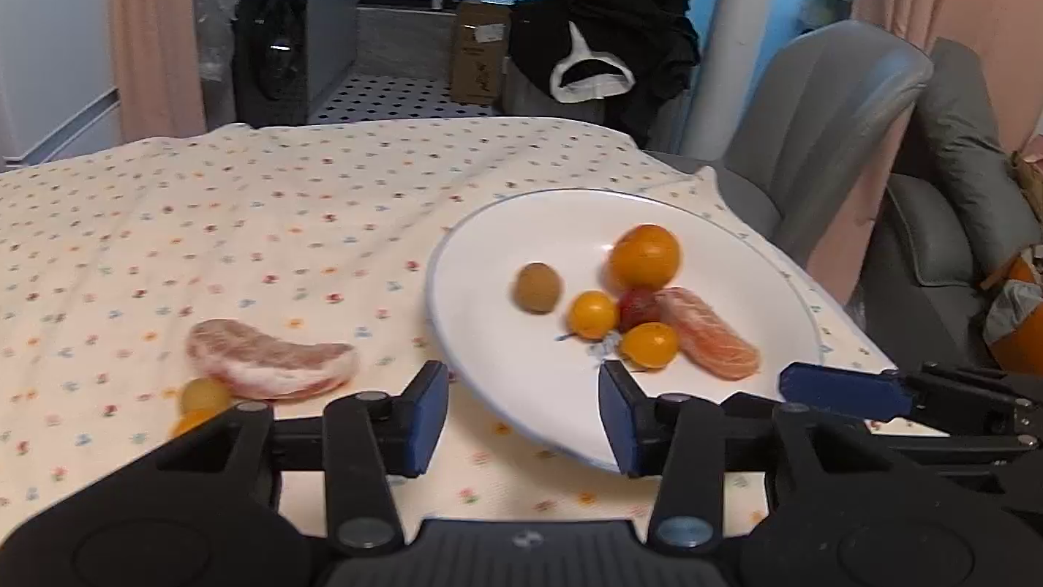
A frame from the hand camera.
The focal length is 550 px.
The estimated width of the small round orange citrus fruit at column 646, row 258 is 4.0 cm.
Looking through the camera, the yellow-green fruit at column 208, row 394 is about 19.8 cm away.
